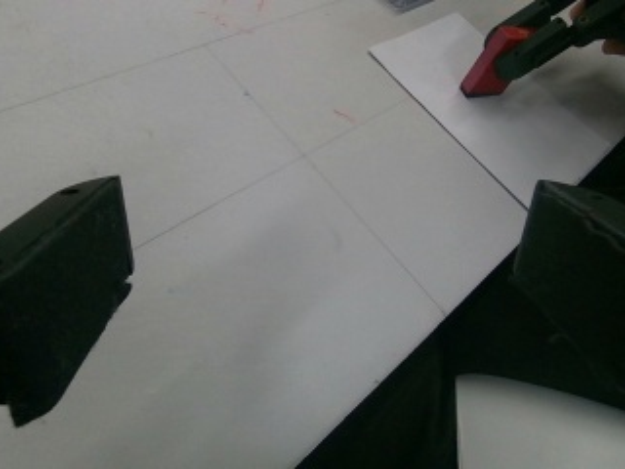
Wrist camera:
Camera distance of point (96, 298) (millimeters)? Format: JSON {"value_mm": 78}
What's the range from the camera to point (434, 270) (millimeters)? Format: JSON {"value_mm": 214}
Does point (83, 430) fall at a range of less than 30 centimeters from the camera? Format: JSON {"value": true}
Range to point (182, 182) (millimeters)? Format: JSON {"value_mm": 197}
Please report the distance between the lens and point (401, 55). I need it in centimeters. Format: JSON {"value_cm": 28.8}
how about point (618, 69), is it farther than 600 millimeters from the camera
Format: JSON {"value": false}
